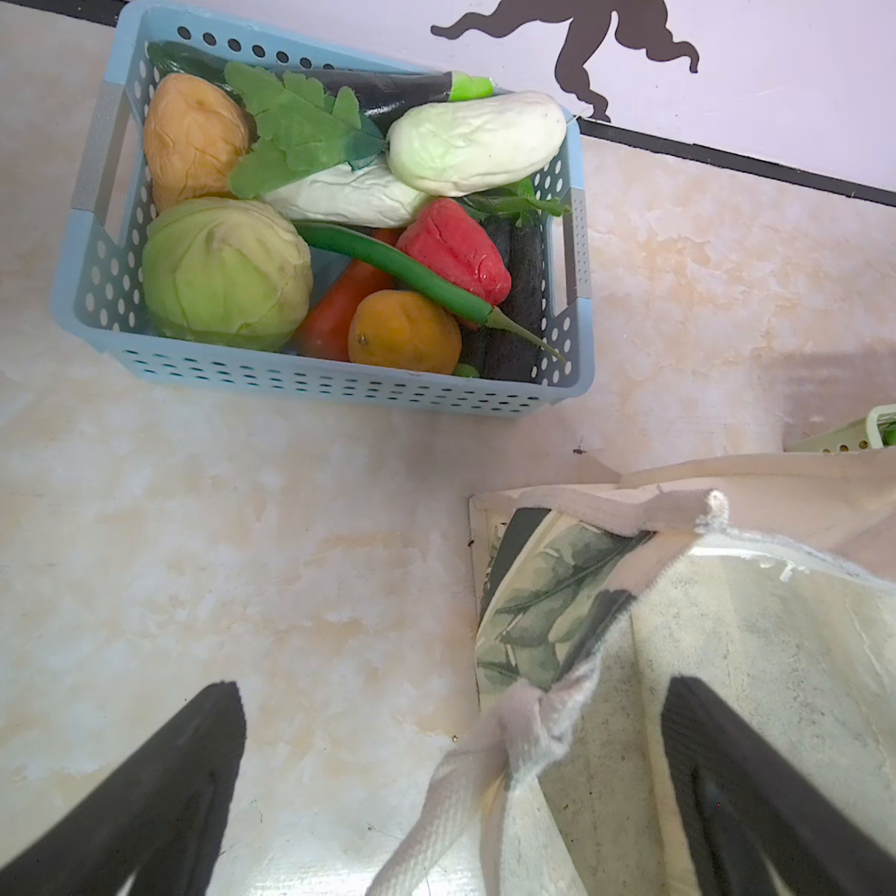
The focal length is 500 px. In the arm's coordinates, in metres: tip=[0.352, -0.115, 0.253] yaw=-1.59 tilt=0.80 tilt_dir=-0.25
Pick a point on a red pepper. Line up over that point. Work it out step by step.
Red pepper: at (453, 249)
Where the gripper would land: (356, 634)
Gap right in the image ≈ 0.044 m
Gap up in the image ≈ 0.218 m
Image right, in the arm's axes = (cos(yaw), sin(yaw)) = (cos(-1.59), sin(-1.59)) = (-0.019, -1.000)
Image up, in the arm's axes = (-sin(yaw), cos(yaw)) = (1.000, -0.019)
Move = gap right × image right + gap up × image up = 0.044 × (-0.019, -1.000) + 0.218 × (1.000, -0.019) = (0.217, -0.048) m
Goal = tip + move = (0.352, -0.115) + (0.217, -0.048) = (0.569, -0.163) m
Length of the move = √(0.217² + (-0.048)²) = 0.222 m
Lined up before the move (within 0.02 m)? 0.222 ≥ 0.02, so no
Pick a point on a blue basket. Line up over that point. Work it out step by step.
Blue basket: at (330, 379)
Where the gripper would land: (356, 634)
Gap right in the image ≈ -0.027 m
Gap up in the image ≈ 0.137 m
Image right, in the arm's axes = (cos(yaw), sin(yaw)) = (cos(-1.59), sin(-1.59)) = (-0.019, -1.000)
Image up, in the arm's axes = (-sin(yaw), cos(yaw)) = (1.000, -0.019)
Move = gap right × image right + gap up × image up = -0.027 × (-0.019, -1.000) + 0.137 × (1.000, -0.019) = (0.138, 0.024) m
Goal = tip + move = (0.352, -0.115) + (0.138, 0.024) = (0.490, -0.091) m
Length of the move = √(0.138² + 0.024²) = 0.140 m
Lined up before the move (within 0.02 m)? 0.140 ≥ 0.02, so no
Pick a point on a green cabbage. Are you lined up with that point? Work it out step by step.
Green cabbage: at (225, 271)
Where the gripper would land: (356, 634)
Gap right in the image ≈ -0.084 m
Gap up in the image ≈ 0.174 m
Image right, in the arm's axes = (cos(yaw), sin(yaw)) = (cos(-1.59), sin(-1.59)) = (-0.019, -1.000)
Image up, in the arm's axes = (-sin(yaw), cos(yaw)) = (1.000, -0.019)
Move = gap right × image right + gap up × image up = -0.084 × (-0.019, -1.000) + 0.174 × (1.000, -0.019) = (0.176, 0.081) m
Goal = tip + move = (0.352, -0.115) + (0.176, 0.081) = (0.528, -0.034) m
Length of the move = √(0.176² + 0.081²) = 0.194 m
Lined up (within 0.02 m)? 0.194 ≥ 0.02, so no
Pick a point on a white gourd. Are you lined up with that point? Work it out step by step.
White gourd: at (473, 144)
Where the gripper would land: (356, 634)
Gap right in the image ≈ 0.049 m
Gap up in the image ≈ 0.265 m
Image right, in the arm's axes = (cos(yaw), sin(yaw)) = (cos(-1.59), sin(-1.59)) = (-0.019, -1.000)
Image up, in the arm's axes = (-sin(yaw), cos(yaw)) = (1.000, -0.019)
Move = gap right × image right + gap up × image up = 0.049 × (-0.019, -1.000) + 0.265 × (1.000, -0.019) = (0.264, -0.054) m
Goal = tip + move = (0.352, -0.115) + (0.264, -0.054) = (0.616, -0.169) m
Length of the move = √(0.264² + (-0.054)²) = 0.269 m
Lined up (within 0.02 m)? 0.269 ≥ 0.02, so no
